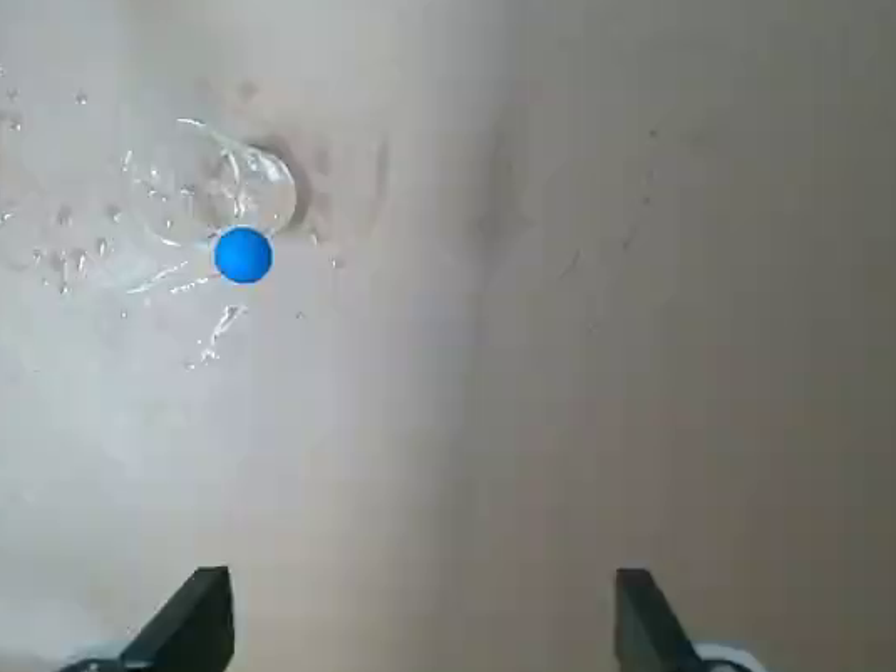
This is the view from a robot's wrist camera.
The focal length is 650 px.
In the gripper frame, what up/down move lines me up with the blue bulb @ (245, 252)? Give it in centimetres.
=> You'd move 8.5 cm up.
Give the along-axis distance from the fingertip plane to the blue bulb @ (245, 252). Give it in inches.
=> Around 9.9 in to go.
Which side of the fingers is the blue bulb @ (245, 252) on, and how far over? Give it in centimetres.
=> For the blue bulb @ (245, 252): 12.6 cm left.
